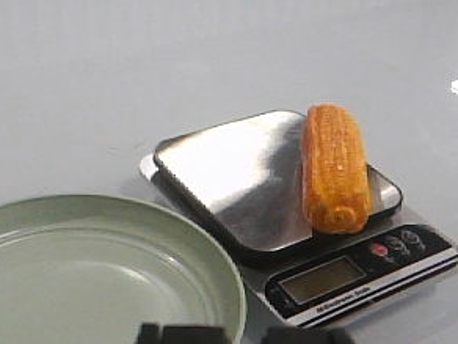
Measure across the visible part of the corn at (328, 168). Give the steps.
Actual span ~ 3.9 cm
Opposite edges: (303, 168), (366, 168)
Span in the image = 366 - 303 = 63 px
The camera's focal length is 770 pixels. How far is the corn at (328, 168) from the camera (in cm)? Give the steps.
Depth = focal length * actual span / span in the image = 770 * 3.9 / 63 = 47.7 cm
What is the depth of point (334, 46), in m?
0.810
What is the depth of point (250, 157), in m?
0.548
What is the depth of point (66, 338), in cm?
43.5
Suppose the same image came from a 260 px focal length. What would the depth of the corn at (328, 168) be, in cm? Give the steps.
Depth = focal length * actual span / span in the image = 260 * 3.9 / 63 = 16.1 cm
